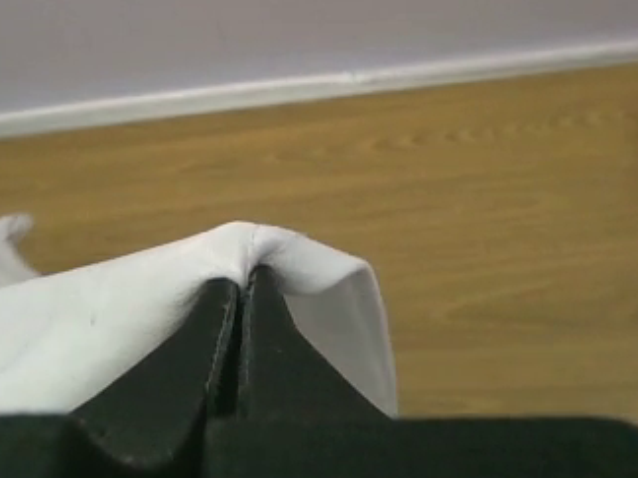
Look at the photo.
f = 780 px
What distance separates pixel (95,115) from the camera? Tell me briefly. Estimated at 80.4 cm.
How far away does pixel (327,412) sit from the point where this was shot? Tell me briefly. 8.2 cm or so.
what depth is pixel (601,93) at
Tell me briefly. Somewhere near 68.3 cm.
How far does pixel (603,339) lie from the point of view of this shot? Tell me briefly. Its depth is about 57.8 cm.
is the camera less than 90 cm away from pixel (487,109)
Write 1 for yes and 0 for no. 1
